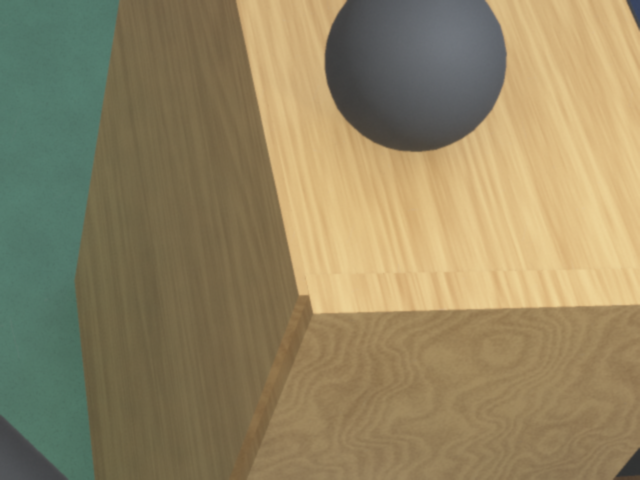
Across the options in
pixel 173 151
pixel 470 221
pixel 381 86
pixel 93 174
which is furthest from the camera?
pixel 93 174

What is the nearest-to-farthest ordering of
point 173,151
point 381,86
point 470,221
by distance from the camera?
point 381,86, point 470,221, point 173,151

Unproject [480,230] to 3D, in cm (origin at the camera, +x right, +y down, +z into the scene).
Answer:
(5.9, -0.4, 51.4)

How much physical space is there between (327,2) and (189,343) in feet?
0.59

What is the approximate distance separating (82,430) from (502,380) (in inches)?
20.52

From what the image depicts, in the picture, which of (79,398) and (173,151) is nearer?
(173,151)

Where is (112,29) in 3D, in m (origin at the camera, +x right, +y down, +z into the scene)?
(-0.185, -0.187, 1.241)

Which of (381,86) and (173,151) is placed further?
(173,151)

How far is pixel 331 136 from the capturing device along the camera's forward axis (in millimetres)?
525

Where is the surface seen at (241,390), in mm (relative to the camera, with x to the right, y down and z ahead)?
(-31, 60, 557)

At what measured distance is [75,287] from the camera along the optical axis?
1063mm

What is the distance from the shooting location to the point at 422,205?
515 mm

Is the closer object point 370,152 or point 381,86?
point 381,86

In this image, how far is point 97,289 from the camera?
0.95 meters

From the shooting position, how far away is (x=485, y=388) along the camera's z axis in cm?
54.0

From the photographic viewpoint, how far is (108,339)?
902 mm

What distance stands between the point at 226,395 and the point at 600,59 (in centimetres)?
21.2

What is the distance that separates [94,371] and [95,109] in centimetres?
29.5

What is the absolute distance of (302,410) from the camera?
1.728 feet

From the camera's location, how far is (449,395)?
0.54m

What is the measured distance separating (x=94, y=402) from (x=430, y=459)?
17.22 inches

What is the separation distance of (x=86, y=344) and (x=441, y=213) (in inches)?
21.35

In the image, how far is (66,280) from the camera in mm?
1067
